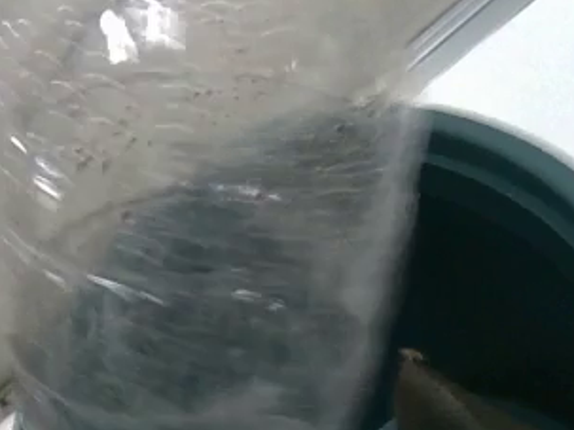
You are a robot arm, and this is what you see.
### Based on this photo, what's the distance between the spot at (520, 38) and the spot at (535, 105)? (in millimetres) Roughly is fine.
65 mm.

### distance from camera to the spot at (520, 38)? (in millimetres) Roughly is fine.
587 mm.

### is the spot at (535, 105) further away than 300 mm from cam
Yep.

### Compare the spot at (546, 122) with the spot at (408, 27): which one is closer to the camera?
The spot at (546, 122).

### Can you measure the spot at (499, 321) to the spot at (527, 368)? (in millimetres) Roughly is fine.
21 mm.

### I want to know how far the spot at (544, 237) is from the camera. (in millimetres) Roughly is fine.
257 mm.

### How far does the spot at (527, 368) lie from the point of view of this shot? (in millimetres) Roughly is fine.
294 mm.

